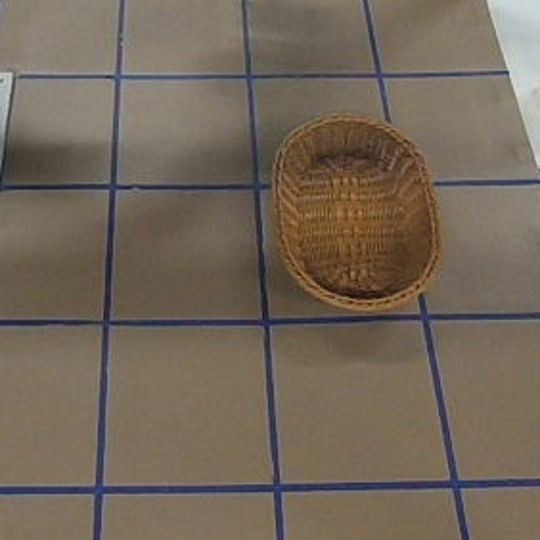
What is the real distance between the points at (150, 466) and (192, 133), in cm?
56.0
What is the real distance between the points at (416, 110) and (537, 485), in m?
0.636
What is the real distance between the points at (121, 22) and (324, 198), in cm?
53.6
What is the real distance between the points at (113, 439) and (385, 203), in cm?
55.9
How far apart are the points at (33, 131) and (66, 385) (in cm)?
46.2
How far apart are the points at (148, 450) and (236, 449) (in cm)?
12.1
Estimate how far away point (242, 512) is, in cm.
93.0
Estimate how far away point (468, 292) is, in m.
1.084
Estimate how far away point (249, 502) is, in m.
0.935
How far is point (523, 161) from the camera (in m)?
1.197
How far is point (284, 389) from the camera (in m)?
1.009
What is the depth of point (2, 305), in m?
1.079
